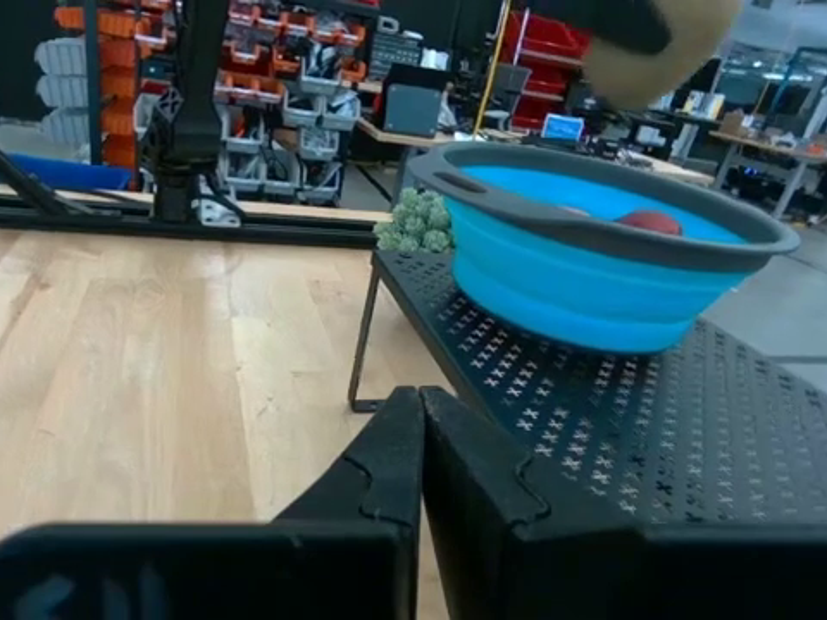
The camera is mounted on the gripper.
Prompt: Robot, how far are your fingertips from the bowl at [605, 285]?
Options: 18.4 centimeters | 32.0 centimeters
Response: 18.4 centimeters

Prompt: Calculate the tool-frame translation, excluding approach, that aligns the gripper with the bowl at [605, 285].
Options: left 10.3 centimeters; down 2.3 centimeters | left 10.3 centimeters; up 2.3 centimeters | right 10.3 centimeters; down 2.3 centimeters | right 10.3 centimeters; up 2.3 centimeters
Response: right 10.3 centimeters; down 2.3 centimeters

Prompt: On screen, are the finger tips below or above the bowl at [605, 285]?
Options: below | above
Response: below

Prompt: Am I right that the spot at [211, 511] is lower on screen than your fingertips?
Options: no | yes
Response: yes

